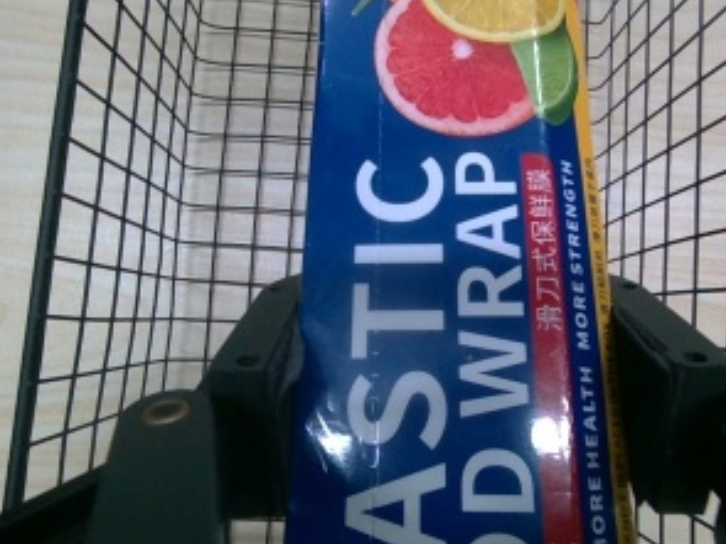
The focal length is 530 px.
Q1. Let me know the depth of the point at <306, 94>.
A: 28 centimetres B: 19 centimetres C: 61 centimetres D: 41 centimetres
A1. B

Q2. Is the point at <399, 190> or the point at <178, 446> the nearer one?
A: the point at <399, 190> B: the point at <178, 446>
A2. B

Q3. Quick one: how much further out is the point at <242, 38> than the point at <335, 25>?
A: 19 centimetres B: 7 centimetres C: 13 centimetres D: 9 centimetres
A3. D

Q4. i need the depth for the point at <463, 424>
A: 15 centimetres B: 8 centimetres C: 4 centimetres
A4. B

Q5. Quick check: how far is the point at <242, 38> from the point at <264, 124>? Round it.
A5. 3 centimetres.

